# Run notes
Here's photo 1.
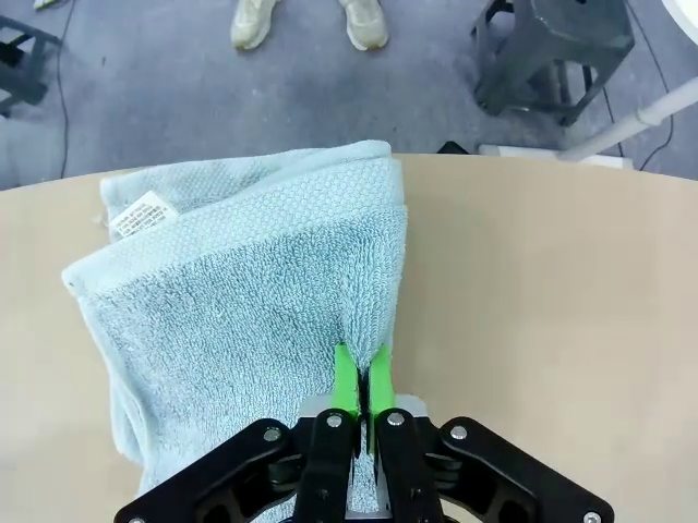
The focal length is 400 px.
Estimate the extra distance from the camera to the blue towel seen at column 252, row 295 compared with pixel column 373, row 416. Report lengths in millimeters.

34 mm

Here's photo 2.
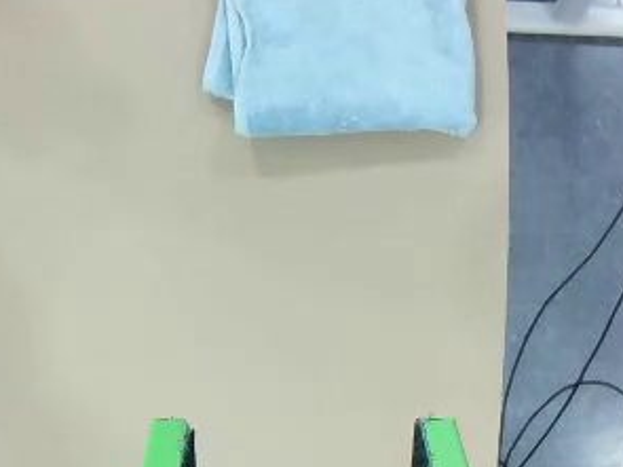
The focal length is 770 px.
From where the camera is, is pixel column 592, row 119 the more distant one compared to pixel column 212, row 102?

yes

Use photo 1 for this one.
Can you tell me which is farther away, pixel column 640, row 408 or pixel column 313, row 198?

pixel column 640, row 408

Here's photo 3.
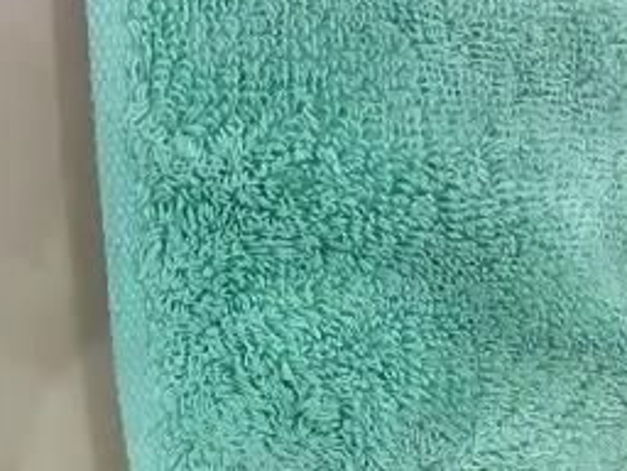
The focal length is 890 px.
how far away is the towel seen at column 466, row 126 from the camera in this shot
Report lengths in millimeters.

142 mm

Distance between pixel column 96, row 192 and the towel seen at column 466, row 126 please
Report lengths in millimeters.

60 mm

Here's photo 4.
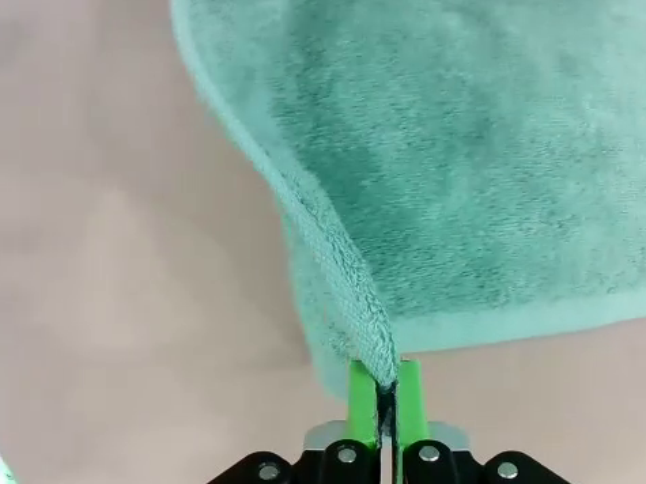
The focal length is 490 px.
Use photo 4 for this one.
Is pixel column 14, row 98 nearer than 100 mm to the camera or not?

no

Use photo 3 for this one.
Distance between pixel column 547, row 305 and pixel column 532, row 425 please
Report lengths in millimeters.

25 mm

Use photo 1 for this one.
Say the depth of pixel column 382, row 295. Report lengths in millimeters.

133 mm

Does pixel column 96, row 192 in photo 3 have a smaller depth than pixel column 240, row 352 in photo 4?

yes

